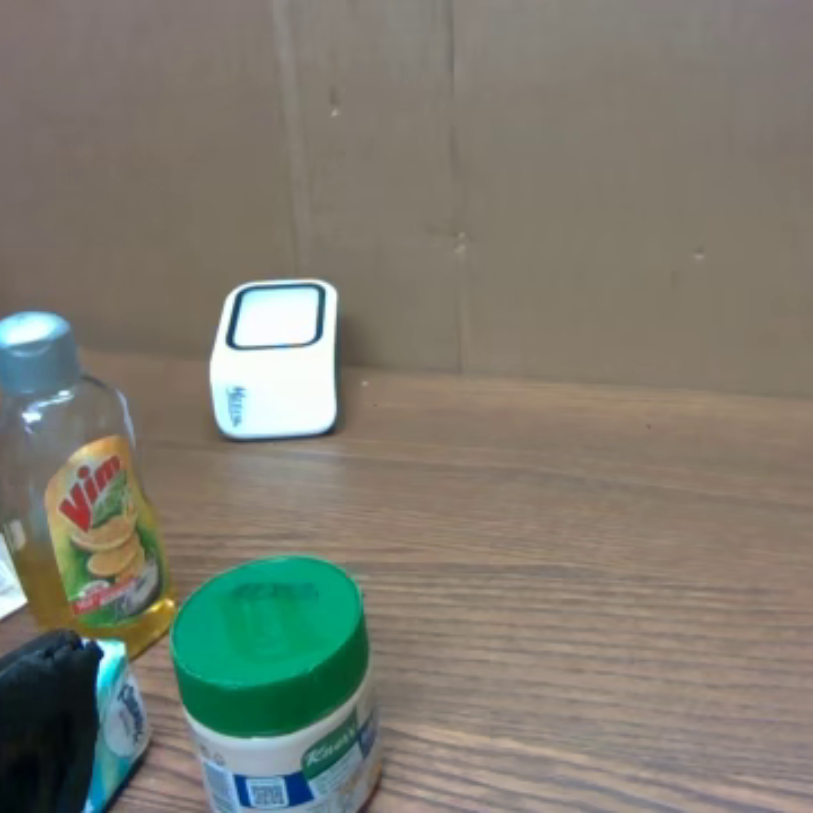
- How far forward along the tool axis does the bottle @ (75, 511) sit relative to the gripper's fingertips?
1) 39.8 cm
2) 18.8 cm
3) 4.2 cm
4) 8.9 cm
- 2) 18.8 cm
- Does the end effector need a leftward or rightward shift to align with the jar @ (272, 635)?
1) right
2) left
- 2) left
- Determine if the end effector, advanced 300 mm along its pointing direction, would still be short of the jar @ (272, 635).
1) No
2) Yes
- 1) No
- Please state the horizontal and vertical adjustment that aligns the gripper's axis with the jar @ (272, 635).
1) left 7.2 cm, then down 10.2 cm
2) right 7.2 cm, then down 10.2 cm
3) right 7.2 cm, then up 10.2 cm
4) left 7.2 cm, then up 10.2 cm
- 1) left 7.2 cm, then down 10.2 cm
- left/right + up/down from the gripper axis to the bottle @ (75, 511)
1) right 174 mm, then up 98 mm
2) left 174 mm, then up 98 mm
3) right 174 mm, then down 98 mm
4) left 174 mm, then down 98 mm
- 4) left 174 mm, then down 98 mm
